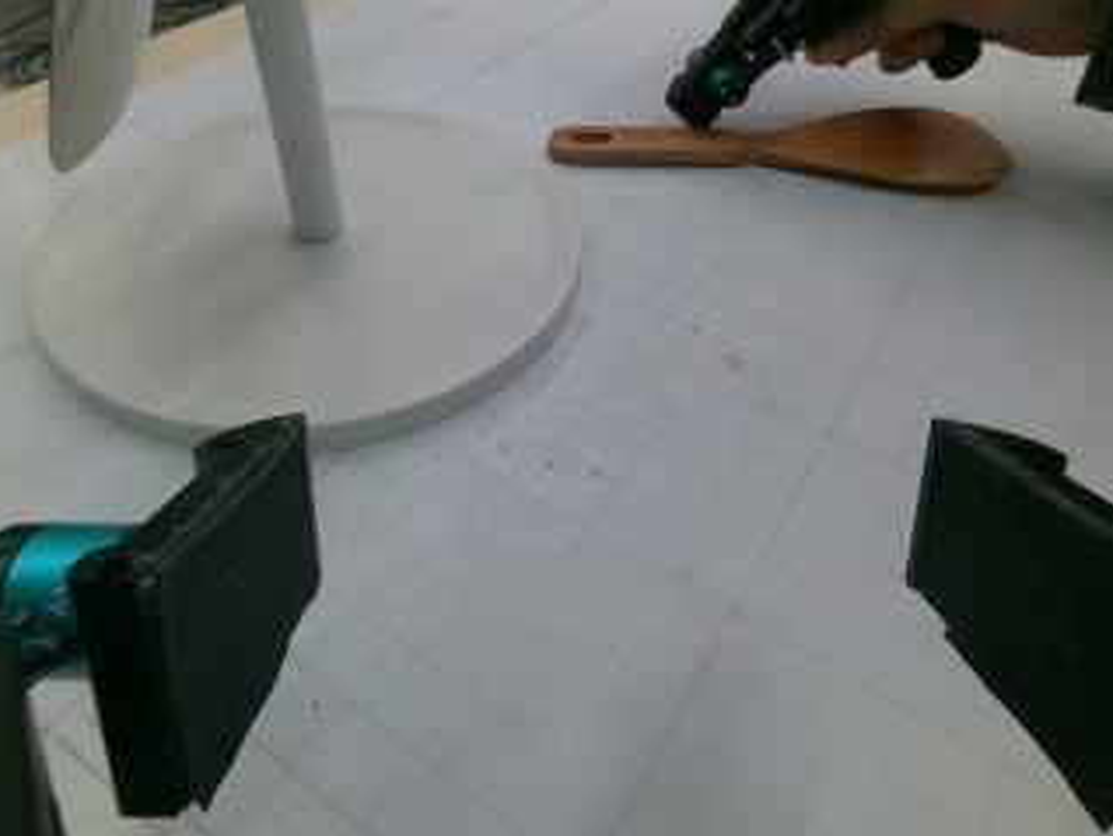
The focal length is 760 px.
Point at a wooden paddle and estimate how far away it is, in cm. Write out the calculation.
Pixel: (918, 148)
Opposite edges: (551, 150), (1002, 150)
Apparent size = 1002 - 551 = 451 px
True size ≈ 22.0 cm
Depth = focal length · true size / apparent size = 760 · 22.0 / 451 = 37.1 cm
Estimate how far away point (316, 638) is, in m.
0.20
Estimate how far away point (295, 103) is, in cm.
25.6
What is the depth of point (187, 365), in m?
0.25
